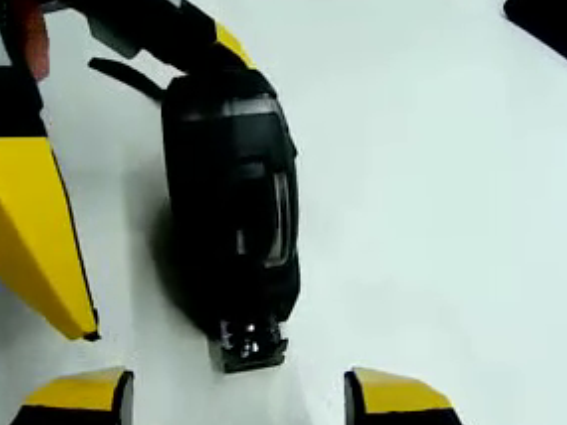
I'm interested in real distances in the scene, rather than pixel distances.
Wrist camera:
distance from the spot at pixel (307,396) to the spot at pixel (458,223): 13 cm
distance from the spot at pixel (130,161) to the spot at pixel (323,32): 23 cm
distance from the spot at pixel (408,354) to the spot at pixel (237,253): 9 cm
